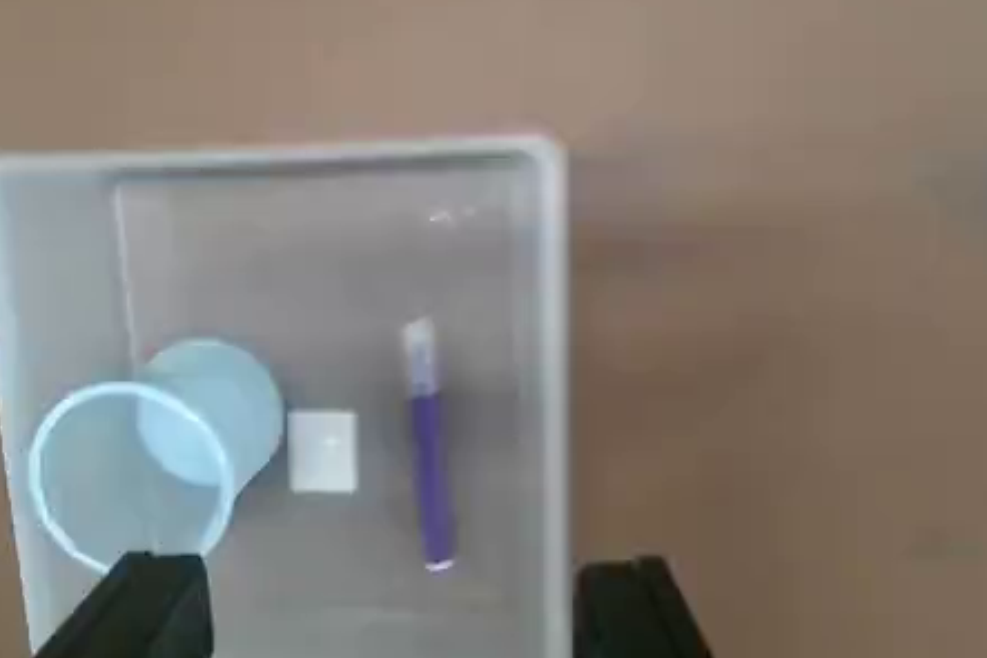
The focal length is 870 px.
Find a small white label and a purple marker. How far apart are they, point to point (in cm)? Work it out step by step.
Small white label: pixel (319, 451), depth ≈ 46.3 cm
Purple marker: pixel (428, 469), depth ≈ 45.8 cm
Offset in the image plane ≈ 5.9 cm
Depth offset = 46.3 - 45.8 = 0.5 cm
Distance = √(offset in the image plane² + depth offset²) = √(5.9² + 0.5²) = 5.9 cm
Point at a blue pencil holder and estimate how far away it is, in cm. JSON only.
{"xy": [137, 460], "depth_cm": 47.0}
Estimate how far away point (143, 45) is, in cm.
43.2
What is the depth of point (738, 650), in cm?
47.1
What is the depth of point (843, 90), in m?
0.41
